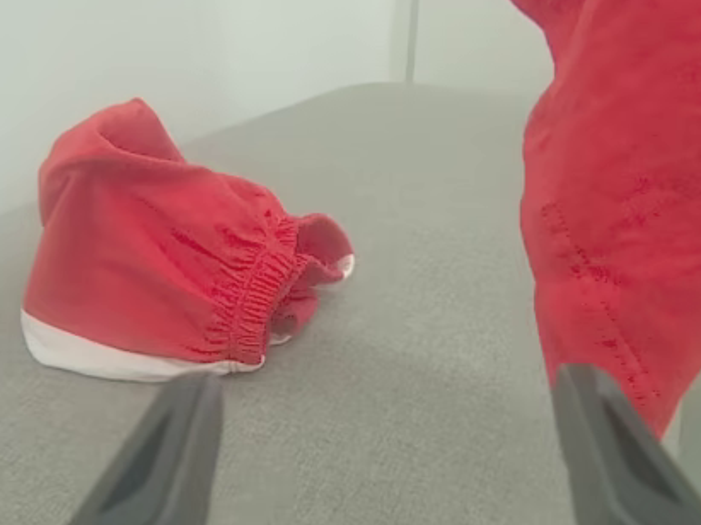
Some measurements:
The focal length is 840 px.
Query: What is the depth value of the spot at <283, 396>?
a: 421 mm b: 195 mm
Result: a
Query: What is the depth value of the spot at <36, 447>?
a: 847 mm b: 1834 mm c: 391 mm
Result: c
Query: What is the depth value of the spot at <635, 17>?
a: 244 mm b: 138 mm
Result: a
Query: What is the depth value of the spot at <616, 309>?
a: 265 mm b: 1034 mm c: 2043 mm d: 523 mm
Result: a
